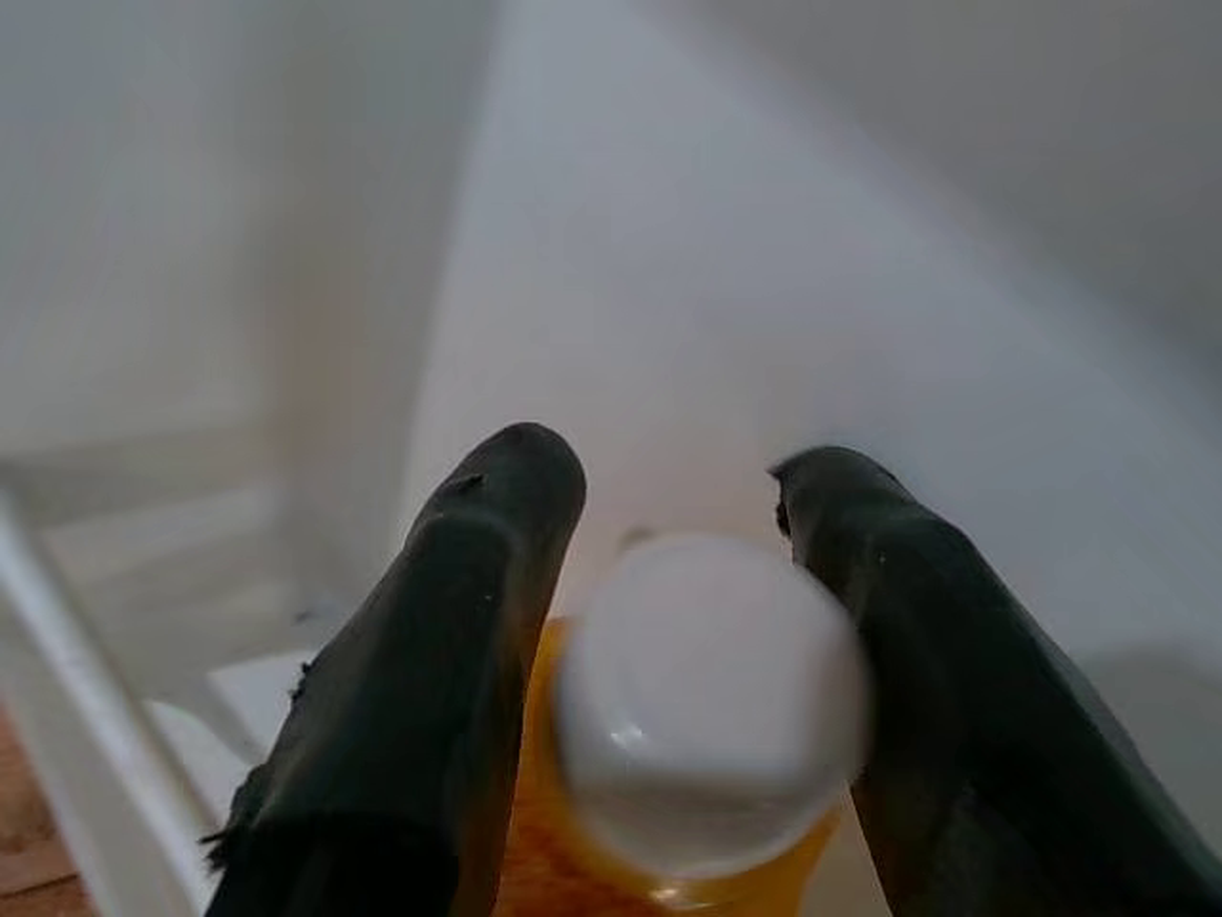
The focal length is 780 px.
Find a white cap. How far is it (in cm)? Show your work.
Pixel: (711, 698)
Edge pixels: (711, 535), (711, 875)
Size in the image = 875 - 535 = 340 px
True size ≈ 3.1 cm
Depth = focal length × true size / size in the image = 780 × 3.1 / 340 = 7.1 cm
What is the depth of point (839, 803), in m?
0.074
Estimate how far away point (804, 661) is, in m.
0.070
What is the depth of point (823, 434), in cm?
10.4
